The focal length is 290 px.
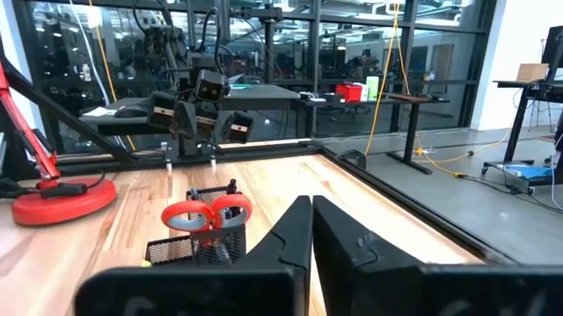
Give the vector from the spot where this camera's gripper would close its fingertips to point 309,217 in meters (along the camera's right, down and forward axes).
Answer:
(-0.004, -0.001, -0.026)

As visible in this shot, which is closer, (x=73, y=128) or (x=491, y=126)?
(x=73, y=128)

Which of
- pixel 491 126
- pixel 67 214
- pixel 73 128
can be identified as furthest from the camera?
pixel 491 126

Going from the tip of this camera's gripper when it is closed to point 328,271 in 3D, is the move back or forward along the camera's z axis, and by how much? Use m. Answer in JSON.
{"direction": "back", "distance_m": 0.031}

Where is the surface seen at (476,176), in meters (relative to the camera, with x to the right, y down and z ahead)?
(2.065, 0.202, 3.079)

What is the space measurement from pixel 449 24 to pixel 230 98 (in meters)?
4.79

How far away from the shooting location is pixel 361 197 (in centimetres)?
57.6

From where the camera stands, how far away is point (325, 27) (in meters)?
3.77

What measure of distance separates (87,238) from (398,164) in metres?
3.43

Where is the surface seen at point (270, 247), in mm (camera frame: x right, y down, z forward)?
(-4, 21, 65)

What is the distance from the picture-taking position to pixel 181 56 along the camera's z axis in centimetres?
64.4

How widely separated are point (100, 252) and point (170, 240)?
0.390 ft

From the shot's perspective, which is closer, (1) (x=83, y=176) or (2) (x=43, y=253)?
(2) (x=43, y=253)

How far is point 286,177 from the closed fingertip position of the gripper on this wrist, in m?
0.56

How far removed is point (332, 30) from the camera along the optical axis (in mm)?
3803

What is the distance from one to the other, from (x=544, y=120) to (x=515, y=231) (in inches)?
139.67

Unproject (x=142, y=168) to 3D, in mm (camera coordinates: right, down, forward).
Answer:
(-354, 26, 697)

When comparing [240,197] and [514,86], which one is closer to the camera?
[240,197]

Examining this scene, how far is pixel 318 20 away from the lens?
141.62 inches

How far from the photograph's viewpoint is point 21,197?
1.562ft

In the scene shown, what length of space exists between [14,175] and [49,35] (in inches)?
133.67

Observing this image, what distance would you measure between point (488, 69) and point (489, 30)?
0.64 metres

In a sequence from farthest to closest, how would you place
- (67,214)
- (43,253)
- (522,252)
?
(522,252), (67,214), (43,253)

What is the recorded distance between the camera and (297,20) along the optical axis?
11.832ft

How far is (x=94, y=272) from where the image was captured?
0.35 m

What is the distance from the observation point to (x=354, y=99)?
2.63 m

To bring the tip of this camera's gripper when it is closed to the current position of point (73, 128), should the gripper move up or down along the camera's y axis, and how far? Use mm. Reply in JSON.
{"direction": "up", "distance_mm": 85}
